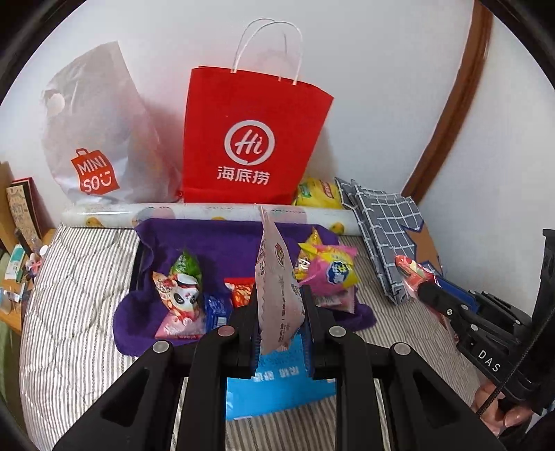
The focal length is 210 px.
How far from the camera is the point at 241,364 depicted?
6.6 centimetres

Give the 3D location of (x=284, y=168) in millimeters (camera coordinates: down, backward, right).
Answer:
(-124, -379, 5)

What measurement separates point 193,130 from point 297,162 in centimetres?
19.5

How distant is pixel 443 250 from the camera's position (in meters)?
0.54

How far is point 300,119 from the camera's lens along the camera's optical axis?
0.31m

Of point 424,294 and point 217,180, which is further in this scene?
point 217,180

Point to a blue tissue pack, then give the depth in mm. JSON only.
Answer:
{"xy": [278, 389], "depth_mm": 171}

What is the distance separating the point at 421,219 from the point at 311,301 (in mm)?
586

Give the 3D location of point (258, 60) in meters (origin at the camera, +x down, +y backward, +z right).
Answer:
(-0.336, -0.303, -0.044)

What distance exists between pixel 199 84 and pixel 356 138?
0.40 m

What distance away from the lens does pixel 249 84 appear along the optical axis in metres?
0.26

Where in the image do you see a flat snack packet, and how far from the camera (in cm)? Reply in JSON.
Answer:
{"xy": [278, 295], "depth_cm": 9.2}

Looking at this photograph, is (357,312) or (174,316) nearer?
(174,316)

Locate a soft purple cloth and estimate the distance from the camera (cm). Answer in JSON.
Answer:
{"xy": [215, 243], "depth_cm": 35.3}

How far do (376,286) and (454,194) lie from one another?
1.390 feet

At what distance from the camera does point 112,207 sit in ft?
0.94

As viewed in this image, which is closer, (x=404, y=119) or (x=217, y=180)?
(x=217, y=180)

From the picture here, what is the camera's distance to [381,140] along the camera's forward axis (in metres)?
0.50

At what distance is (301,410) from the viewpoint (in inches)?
7.80

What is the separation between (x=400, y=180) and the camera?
62.0 centimetres
